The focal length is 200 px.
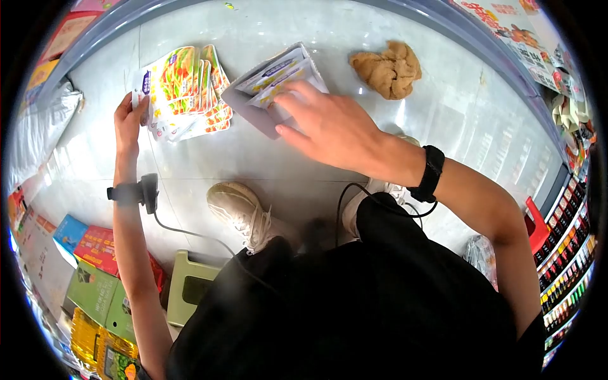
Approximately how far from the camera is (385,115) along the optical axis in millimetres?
350

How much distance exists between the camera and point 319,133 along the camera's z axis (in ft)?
0.656

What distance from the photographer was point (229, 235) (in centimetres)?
54.3

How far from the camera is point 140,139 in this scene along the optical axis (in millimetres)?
335

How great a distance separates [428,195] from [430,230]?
1.802ft

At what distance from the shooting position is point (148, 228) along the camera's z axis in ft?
1.709

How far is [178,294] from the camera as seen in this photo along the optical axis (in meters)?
0.465

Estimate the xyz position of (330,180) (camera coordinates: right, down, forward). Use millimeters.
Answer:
(54, -24, 441)

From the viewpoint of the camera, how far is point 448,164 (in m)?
0.176

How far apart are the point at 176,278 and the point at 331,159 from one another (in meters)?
0.650

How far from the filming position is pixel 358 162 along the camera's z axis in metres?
0.207

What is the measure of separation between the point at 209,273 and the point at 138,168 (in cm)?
38.9

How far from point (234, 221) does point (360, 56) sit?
410 millimetres

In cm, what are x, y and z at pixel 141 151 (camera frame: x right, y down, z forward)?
(-41.6, -9.9, 35.5)

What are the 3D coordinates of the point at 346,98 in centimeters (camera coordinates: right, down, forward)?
(4.5, -10.4, 20.0)

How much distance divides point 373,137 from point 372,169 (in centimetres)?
3.7

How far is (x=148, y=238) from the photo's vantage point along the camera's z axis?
1.800 ft

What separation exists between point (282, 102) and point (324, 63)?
148 millimetres
